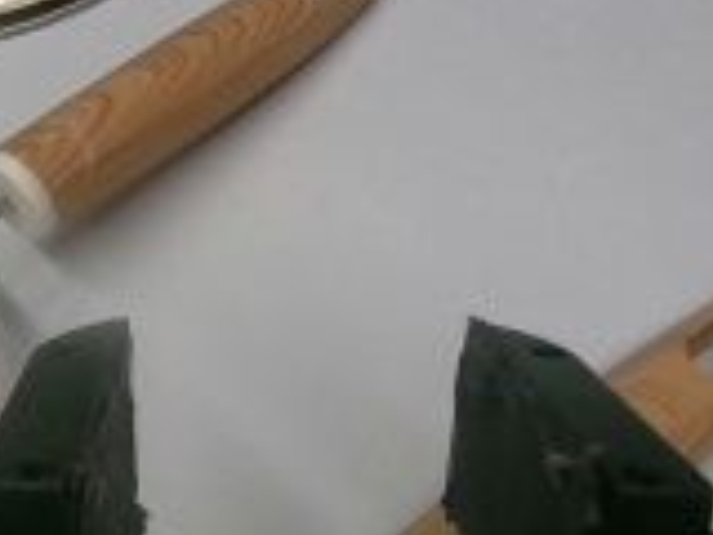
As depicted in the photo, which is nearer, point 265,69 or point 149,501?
point 149,501

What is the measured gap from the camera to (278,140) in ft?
0.761

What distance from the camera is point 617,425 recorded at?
0.085 m

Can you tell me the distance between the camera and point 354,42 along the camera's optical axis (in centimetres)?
25.6

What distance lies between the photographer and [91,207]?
0.641 feet

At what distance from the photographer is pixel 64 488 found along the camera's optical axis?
0.231ft

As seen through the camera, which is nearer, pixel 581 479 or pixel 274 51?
pixel 581 479

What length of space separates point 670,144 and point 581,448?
17.0 centimetres

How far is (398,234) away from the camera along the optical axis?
215 mm

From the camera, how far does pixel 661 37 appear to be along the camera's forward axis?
261 mm

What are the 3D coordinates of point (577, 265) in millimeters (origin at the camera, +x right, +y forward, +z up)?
(45, 212, 0)

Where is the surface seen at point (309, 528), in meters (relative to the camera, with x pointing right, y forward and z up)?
(-0.008, 0.170, -0.046)

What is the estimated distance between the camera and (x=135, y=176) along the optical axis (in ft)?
0.667

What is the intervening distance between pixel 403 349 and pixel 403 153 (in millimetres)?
55

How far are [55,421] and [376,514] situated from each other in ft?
0.335

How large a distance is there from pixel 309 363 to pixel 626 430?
0.113 metres

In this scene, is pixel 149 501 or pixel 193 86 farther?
pixel 193 86
